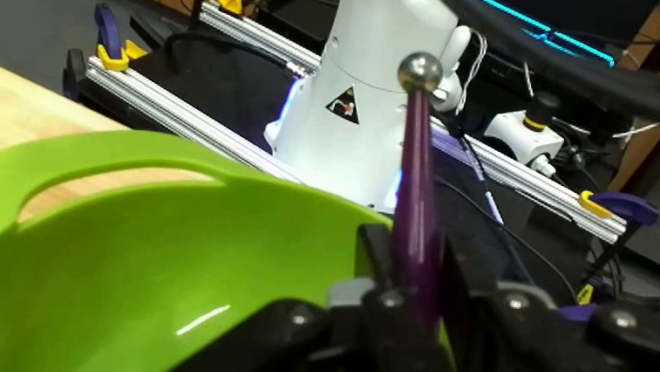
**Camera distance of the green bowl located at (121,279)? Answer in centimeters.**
22.5 centimeters

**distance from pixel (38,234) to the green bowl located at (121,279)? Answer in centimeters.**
4.2 centimeters

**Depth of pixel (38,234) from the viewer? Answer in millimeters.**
191 millimeters

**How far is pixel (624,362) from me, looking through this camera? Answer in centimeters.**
11.6 centimeters

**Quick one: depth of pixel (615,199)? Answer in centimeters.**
77.4 centimeters

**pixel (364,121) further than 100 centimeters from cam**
no

